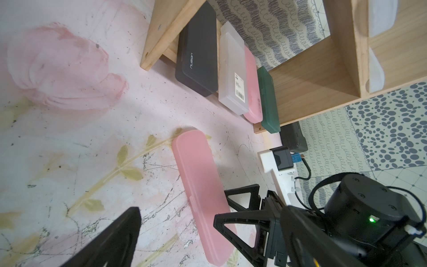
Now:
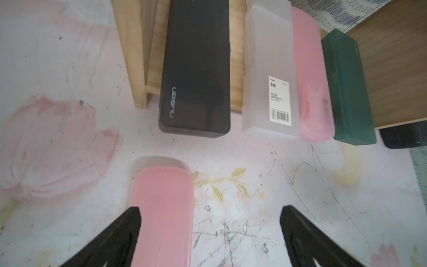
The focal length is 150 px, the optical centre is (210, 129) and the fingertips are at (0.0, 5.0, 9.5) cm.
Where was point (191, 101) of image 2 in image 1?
[200, 65]
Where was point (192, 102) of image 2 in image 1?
[200, 66]
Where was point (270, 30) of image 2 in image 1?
[235, 49]
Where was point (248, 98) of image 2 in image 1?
[224, 80]
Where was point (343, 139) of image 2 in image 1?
[266, 125]
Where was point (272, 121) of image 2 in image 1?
[236, 96]
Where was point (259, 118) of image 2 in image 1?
[230, 91]
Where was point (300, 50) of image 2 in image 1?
[247, 68]
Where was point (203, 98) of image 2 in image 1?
[205, 67]
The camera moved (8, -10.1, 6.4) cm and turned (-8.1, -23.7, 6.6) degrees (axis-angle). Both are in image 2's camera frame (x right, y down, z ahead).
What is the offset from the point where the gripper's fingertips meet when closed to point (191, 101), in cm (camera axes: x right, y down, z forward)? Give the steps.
Match in image 1: (200, 65)
Lens distortion: small
Without the rotation = (200, 65) rotated by (8.1, 23.7, -6.6) degrees = (256, 32)
Disparity in y = 32 − 101 = -69 px
Pixels from centre = 32 − 129 = -97 px
Depth = (focal length × move down − pixels from centre × move ahead) / disparity = (150 × (-10.1) − (-97) × 6.4) / (-69) = (-1515 − (-620.8)) / (-69) = -894.2 / (-69) = 13.0 cm
Right of the camera = (x − centre x) × depth / focal length = (191 − 210) × 13.0 / 150 = -1.6 cm
Down from the camera = (y − centre y) × depth / focal length = (101 − 129) × 13.0 / 150 = -2.4 cm
From the fingertips = (right, down, depth) − fingertips = (-1.6, -2.4, 13.0) − (0.0, 5.0, 9.5) = (-1.6, -7.4, 3.5) cm
Would the fingertips close on that exact spot? no
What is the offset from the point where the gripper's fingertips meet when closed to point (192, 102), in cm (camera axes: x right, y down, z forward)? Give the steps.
Match in image 1: (200, 66)
Lens distortion: small
Without the rotation = (200, 66) rotated by (8.1, 23.7, -6.6) degrees = (256, 33)
Disparity in y = 33 − 102 = -69 px
Pixels from centre = 33 − 129 = -96 px
Depth = (focal length × move down − pixels from centre × move ahead) / disparity = (150 × (-10.1) − (-96) × 6.4) / (-69) = (-1515 − (-614.4)) / (-69) = -900.6 / (-69) = 13.1 cm
Right of the camera ≈ -1.6 cm
Down from the camera ≈ -2.2 cm
From the fingertips = (right, down, depth) − fingertips = (-1.6, -2.2, 13.1) − (0.0, 5.0, 9.5) = (-1.6, -7.2, 3.6) cm
Would the fingertips close on that exact spot? no
